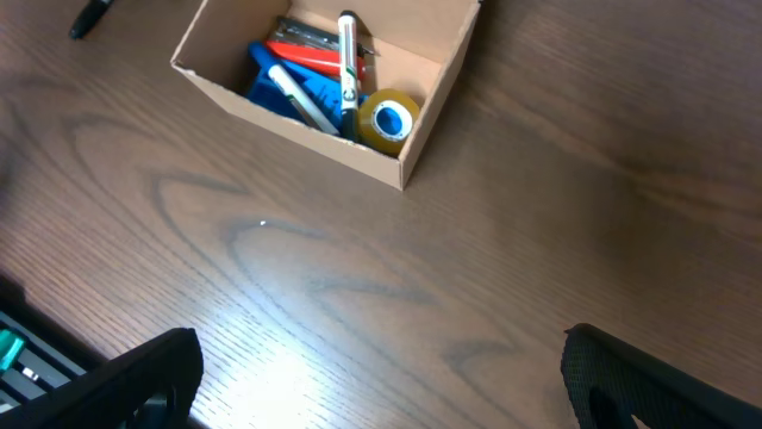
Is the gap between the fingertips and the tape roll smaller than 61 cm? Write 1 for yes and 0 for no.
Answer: 1
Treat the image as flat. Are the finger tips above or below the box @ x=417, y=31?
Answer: below
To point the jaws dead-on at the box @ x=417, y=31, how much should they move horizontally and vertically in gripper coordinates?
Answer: right: 3.3 cm and up: 7.6 cm
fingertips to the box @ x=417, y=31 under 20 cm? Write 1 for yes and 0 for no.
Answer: 0
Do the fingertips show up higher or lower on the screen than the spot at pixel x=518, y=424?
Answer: higher
